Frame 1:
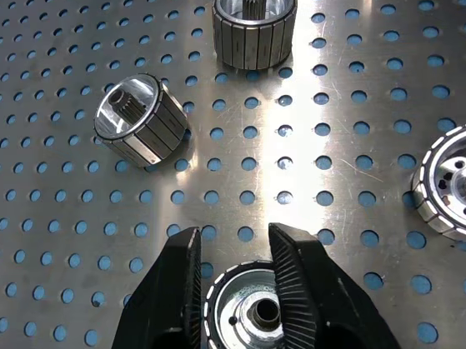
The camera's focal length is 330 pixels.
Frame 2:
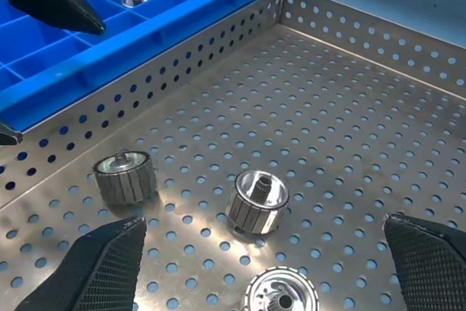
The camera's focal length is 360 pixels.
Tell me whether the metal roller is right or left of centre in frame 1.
left

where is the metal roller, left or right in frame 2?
left

